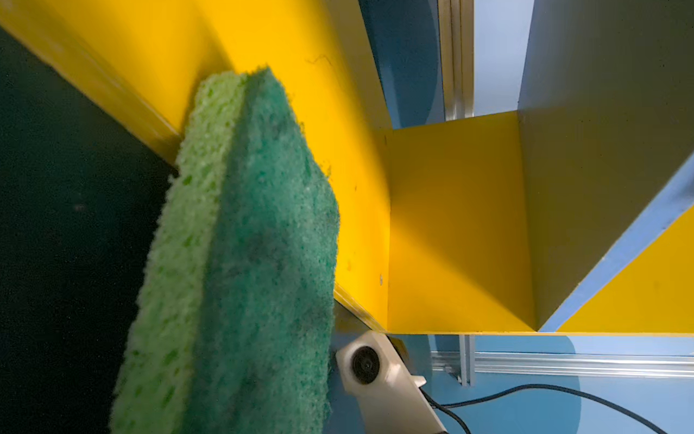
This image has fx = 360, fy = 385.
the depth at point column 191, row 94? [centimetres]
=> 10.3 centimetres
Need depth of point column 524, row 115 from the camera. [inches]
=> 12.6 inches
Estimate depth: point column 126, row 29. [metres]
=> 0.086 metres
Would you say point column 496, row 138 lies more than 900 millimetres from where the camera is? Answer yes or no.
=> no
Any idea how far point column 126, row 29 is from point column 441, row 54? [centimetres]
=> 32.4 centimetres
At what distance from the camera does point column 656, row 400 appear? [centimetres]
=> 71.4 centimetres
